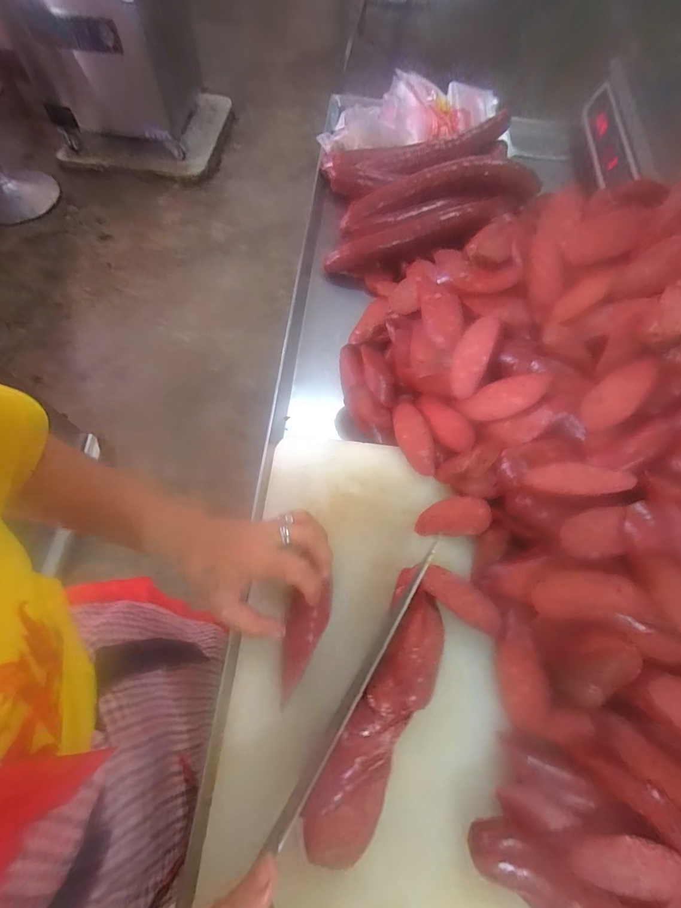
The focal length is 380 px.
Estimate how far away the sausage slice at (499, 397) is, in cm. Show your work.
Edge pixels: (462, 413), (550, 380)
Physical span ≈ 9.2 cm
Apparent span = √((550 - 462)² + (413 - 380)²) = 94 px
Depth = focal length · physical span / apparent span = 380 · 9.2 / 94 = 37.2 cm
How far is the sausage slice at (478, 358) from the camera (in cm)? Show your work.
Edge pixels: (489, 315), (455, 398)
Physical span ≈ 9.4 cm
Apparent span = √((489 - 455)² + (398 - 315)²) = 90 px
Depth = focal length · physical span / apparent span = 380 · 9.4 / 90 = 39.7 cm
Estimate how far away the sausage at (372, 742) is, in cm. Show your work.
Edge pixels: (441, 612), (314, 865)
Physical span ≈ 22.2 cm
Apparent span = √((441 - 314)² + (865 - 612)²) = 283 px
Depth = focal length · physical span / apparent span = 380 · 22.2 / 283 = 29.8 cm
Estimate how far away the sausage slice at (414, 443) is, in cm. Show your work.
Edge pixels: (402, 401), (428, 477)
Physical span ≈ 8.6 cm
Apparent span = √((428 - 402)² + (477 - 401)²) = 80 px
Depth = focal length · physical span / apparent span = 380 · 8.6 / 80 = 40.9 cm
